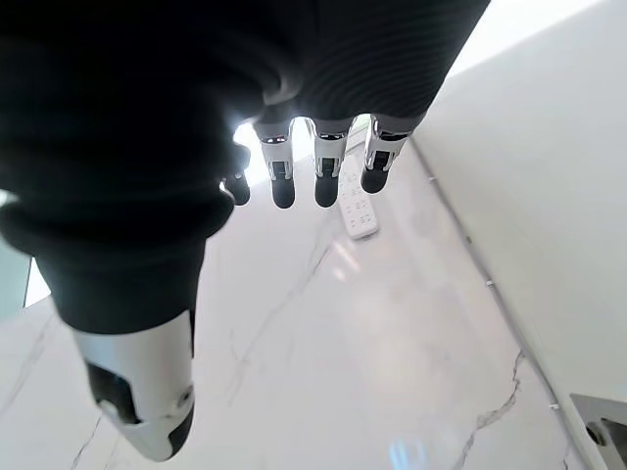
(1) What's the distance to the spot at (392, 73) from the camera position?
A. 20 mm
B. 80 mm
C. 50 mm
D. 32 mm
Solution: B
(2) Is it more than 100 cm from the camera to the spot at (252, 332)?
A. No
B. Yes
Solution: A
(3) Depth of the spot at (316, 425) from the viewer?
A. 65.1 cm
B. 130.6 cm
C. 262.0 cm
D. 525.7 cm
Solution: A
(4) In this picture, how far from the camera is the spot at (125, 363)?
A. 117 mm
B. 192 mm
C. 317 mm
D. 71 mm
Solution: D
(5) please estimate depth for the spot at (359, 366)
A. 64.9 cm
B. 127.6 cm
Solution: A
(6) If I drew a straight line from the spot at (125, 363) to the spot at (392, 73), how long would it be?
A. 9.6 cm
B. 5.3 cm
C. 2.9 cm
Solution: A
